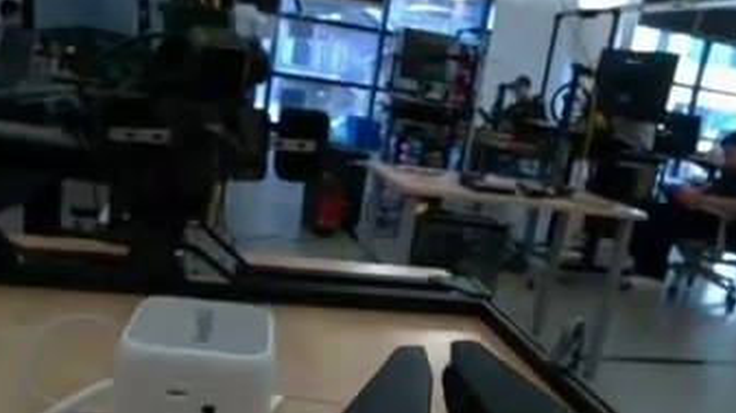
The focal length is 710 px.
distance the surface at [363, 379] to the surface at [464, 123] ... 4.29m.
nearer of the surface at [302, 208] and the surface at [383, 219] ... The surface at [383, 219].
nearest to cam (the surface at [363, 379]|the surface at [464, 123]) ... The surface at [363, 379].
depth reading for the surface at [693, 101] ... 5.14m.
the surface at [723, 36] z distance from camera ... 5.21m.
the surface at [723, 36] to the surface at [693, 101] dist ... 0.55m.
